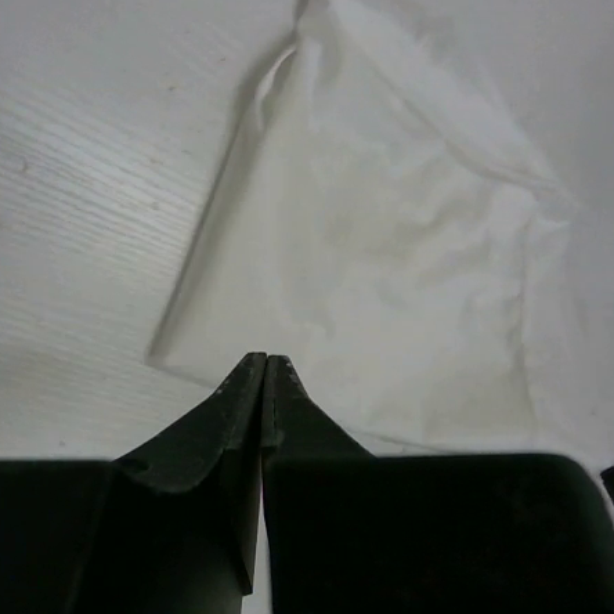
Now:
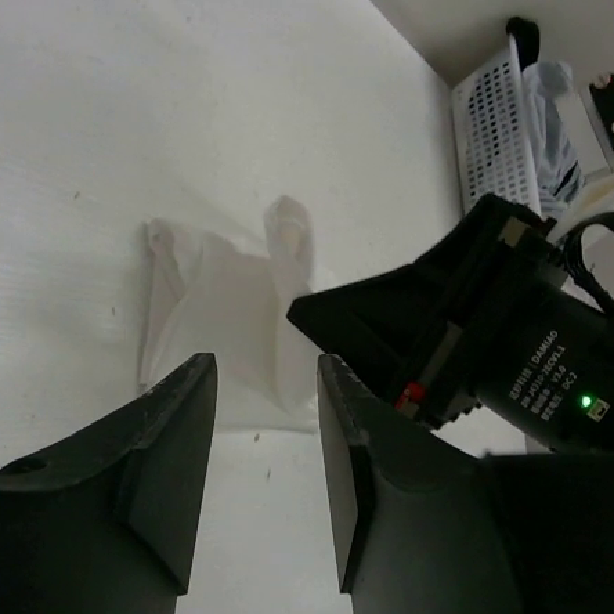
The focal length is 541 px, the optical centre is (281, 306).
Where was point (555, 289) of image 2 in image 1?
moved
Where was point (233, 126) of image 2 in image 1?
[475, 68]
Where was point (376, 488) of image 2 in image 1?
on the gripper
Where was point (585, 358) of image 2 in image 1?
moved
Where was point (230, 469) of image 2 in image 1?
[373, 434]
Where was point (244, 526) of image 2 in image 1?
hidden
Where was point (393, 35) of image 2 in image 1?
out of view
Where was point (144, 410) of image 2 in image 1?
on the gripper
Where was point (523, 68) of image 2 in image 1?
out of view
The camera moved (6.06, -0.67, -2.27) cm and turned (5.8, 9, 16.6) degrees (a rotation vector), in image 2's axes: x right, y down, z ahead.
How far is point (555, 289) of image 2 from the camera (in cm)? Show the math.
In image 1: it moved, so can't triangulate
Estimated depth ~ 20.8 cm
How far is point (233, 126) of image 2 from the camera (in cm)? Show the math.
In image 1: (475, 68)
Lens distortion: small
With the camera's turn undone = (475, 68) rotated by (-5.8, -9, -16.6) degrees = (317, 107)
Shift in x = 317 - 233 = 84 px
Pixels from centre = 317 - 281 = 36 px
Depth = (focal length * move right - pixels from centre * move ahead) / shift = (541 * 6.06 - 36 * (-2.27)) / 84 = (3278.46 - (-81.72)) / 84 = 3360.18 / 84 = 40.0 cm
